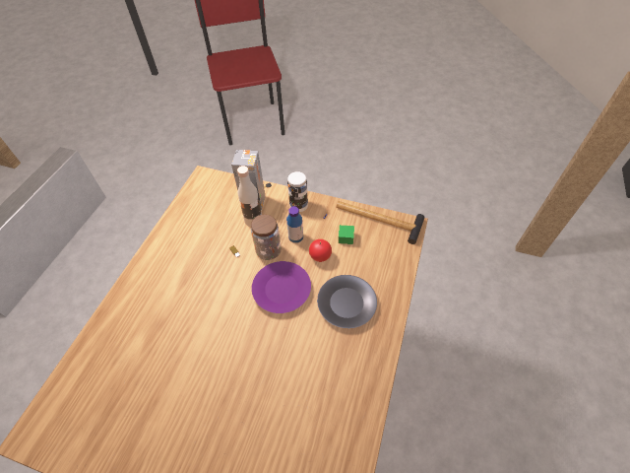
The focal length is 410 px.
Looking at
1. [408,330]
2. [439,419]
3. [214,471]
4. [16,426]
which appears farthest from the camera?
[408,330]

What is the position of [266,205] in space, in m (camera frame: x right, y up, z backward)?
(-0.167, 0.106, -1.416)

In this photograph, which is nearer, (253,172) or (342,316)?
(342,316)

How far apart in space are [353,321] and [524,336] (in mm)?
1314

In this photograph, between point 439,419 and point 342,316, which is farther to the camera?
point 439,419

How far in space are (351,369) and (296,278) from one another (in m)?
0.310

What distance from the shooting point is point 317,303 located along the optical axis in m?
1.170

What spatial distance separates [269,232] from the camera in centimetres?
117.8

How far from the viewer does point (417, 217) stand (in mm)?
1343

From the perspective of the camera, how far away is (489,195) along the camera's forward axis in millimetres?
2596

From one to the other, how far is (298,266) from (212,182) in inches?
19.33

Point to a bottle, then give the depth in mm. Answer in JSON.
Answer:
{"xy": [294, 225], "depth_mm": 1244}

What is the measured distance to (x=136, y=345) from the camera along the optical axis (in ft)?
3.681

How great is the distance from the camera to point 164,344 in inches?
44.19

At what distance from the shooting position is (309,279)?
1.217 metres

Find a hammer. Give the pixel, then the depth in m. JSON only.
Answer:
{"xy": [388, 220], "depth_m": 1.339}

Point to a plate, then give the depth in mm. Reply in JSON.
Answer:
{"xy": [346, 302], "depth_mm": 1186}

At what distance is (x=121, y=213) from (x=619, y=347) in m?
2.815

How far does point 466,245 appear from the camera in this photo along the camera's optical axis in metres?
2.369

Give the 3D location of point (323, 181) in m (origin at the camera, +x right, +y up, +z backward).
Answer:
(0.055, 0.356, -2.691)
